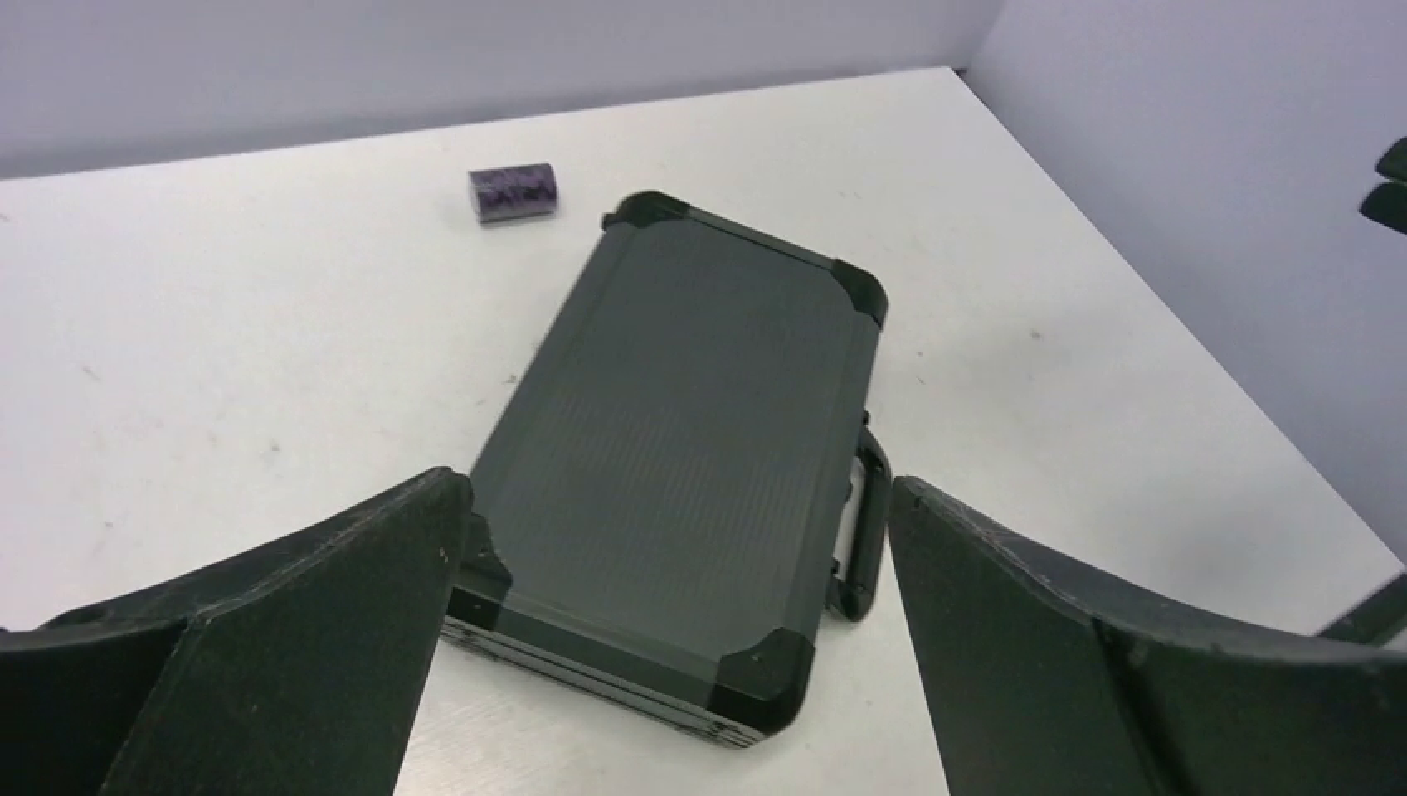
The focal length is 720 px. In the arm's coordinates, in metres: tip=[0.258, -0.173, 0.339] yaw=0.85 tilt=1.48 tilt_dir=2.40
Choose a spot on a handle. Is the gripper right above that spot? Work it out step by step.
Handle: pixel (851, 589)
Going straight down, the gripper lands at: (568, 741)
Offset right in the picture ≈ 0.173 m
Offset up in the picture ≈ 0.096 m
Picture right, in the arm's axes = (cos(yaw), sin(yaw)) = (cos(0.85), sin(0.85)) = (0.660, 0.751)
Picture up, in the arm's axes = (-sin(yaw), cos(yaw)) = (-0.751, 0.660)
Move = offset right × picture right + offset up × picture up = 0.173 × (0.660, 0.751) + 0.096 × (-0.751, 0.660) = (0.042, 0.193) m
New position = tip + move = (0.258, -0.173) + (0.042, 0.193) = (0.300, 0.020) m
Distance to move = √(0.042² + 0.193²) = 0.198 m
Lined up (within 0.02 m)? 0.198 ≥ 0.02, so no
